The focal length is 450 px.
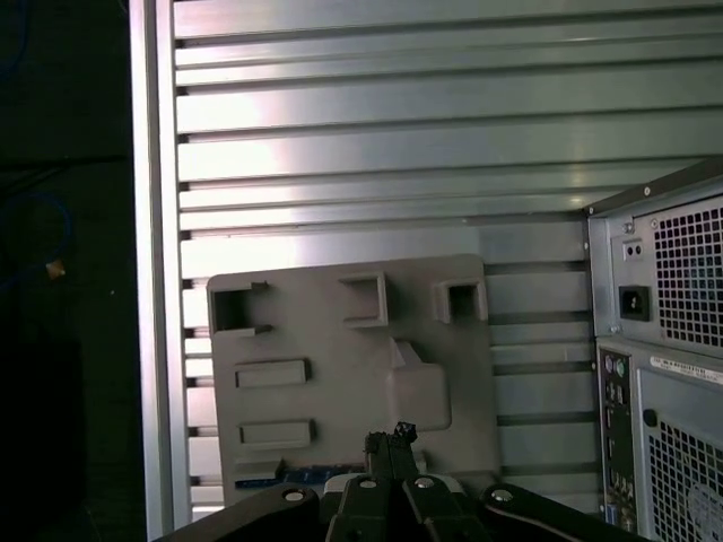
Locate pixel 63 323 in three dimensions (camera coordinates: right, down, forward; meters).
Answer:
(-0.822, 0.129, 1.230)

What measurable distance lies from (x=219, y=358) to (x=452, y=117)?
26.7 cm

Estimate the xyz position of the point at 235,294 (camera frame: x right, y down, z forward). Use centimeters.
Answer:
(-9.7, 1.3, 34.9)

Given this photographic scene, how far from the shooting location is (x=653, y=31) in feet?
1.16

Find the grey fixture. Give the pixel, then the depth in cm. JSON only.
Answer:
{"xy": [338, 338], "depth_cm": 35.0}

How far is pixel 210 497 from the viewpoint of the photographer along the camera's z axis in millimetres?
357

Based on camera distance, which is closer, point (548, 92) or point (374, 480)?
point (374, 480)

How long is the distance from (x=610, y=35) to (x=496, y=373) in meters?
0.28

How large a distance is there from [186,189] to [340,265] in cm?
14.3

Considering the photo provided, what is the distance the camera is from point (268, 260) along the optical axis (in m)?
0.36

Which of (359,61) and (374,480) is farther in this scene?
(359,61)

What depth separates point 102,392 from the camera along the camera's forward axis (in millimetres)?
1218

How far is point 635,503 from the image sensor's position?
0.30m

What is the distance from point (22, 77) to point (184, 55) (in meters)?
1.25

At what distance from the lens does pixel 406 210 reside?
0.36 meters

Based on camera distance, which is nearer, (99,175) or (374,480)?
(374,480)

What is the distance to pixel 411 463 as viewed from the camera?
0.13 metres

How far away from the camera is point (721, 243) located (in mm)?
230
